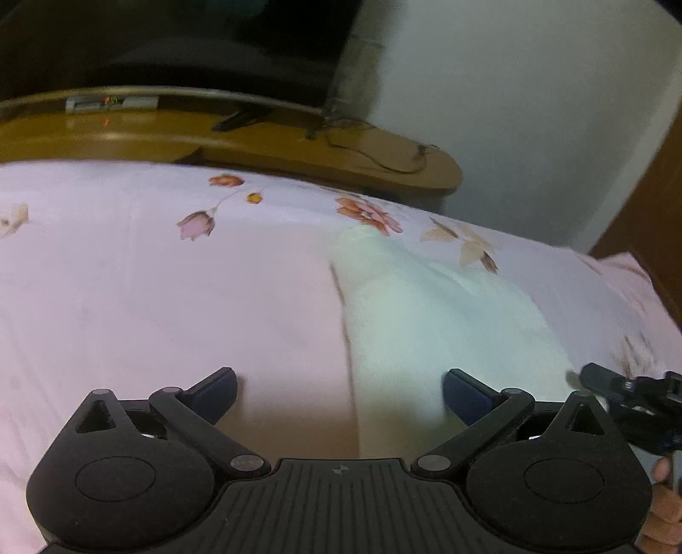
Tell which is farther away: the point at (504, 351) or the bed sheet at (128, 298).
the point at (504, 351)
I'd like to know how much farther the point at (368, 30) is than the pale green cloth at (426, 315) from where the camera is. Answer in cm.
49.9 centimeters
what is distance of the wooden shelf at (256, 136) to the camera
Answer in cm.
59.0 centimeters
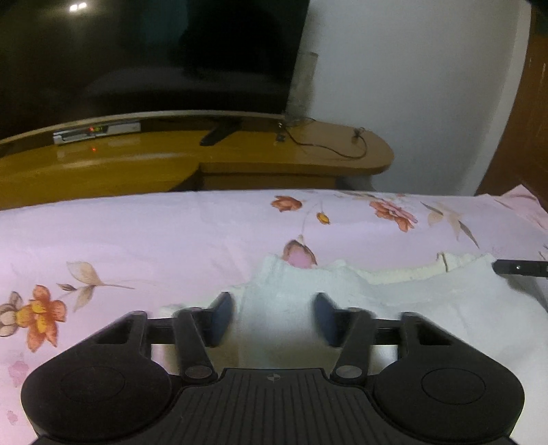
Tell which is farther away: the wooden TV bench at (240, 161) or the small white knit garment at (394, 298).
the wooden TV bench
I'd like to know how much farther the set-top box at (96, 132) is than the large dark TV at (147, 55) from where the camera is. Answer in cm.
7.6 centimeters
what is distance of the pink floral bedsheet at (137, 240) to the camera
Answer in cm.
18.6 centimeters
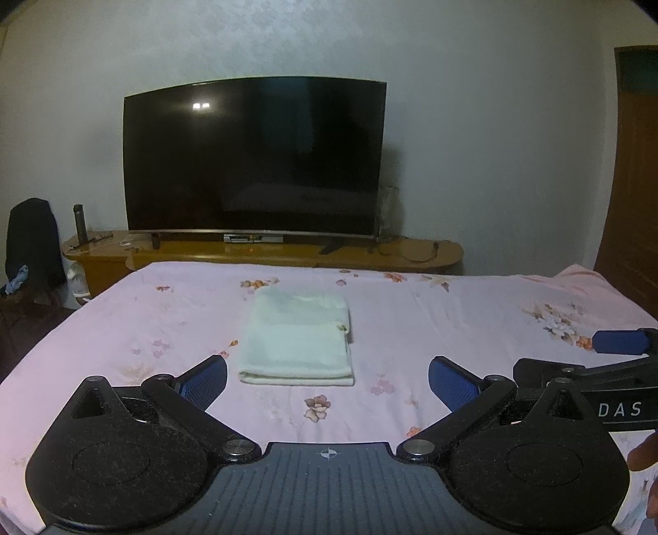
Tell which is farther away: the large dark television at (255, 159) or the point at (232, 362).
the large dark television at (255, 159)
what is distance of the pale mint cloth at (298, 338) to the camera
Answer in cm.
60.3 centimeters
